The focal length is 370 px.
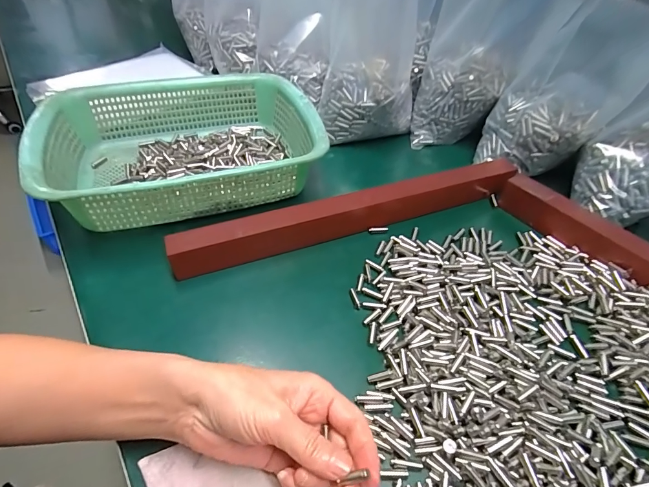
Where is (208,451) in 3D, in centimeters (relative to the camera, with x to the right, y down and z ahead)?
(-7.0, 12.5, 22.1)

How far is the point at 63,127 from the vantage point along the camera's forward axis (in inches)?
16.45

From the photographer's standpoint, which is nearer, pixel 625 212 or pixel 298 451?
pixel 298 451

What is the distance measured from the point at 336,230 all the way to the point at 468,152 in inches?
10.56

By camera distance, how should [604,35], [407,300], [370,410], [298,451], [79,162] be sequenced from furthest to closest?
[79,162]
[604,35]
[407,300]
[370,410]
[298,451]

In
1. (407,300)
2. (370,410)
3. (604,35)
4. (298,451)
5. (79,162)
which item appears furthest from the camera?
(79,162)

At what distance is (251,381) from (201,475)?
0.08 m

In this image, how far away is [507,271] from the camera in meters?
0.36

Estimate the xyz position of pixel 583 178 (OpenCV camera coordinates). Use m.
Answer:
(0.291, -0.073, 0.413)

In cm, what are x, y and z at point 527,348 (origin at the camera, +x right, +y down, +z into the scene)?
(16.7, 8.7, 30.3)

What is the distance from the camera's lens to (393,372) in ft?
0.93

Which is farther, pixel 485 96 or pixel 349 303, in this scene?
pixel 485 96

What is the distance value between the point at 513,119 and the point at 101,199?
0.46m

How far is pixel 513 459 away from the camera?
24.2 cm

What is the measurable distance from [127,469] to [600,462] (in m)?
0.31

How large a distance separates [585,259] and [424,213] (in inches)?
6.59

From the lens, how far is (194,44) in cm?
69.0

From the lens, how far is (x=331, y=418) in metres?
0.23

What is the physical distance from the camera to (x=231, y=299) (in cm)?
34.0

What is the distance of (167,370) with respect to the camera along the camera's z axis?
8.94 inches

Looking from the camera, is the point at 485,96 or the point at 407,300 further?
the point at 485,96

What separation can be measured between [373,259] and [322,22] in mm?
369

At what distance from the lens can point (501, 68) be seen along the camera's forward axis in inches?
19.32
